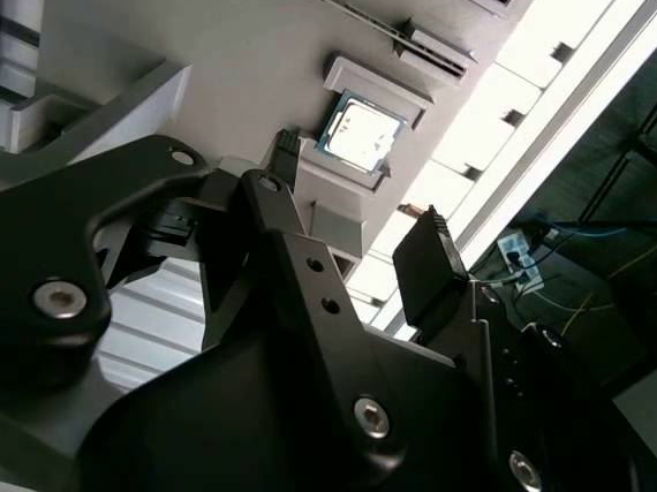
Query: I'm trying to tell which is farther from the camera, the cpu seen at (360,133) or pixel (389,33). Use a full sentence.
Result: Comparing the cpu seen at (360,133) with pixel (389,33), the object at greater depth is the cpu seen at (360,133).
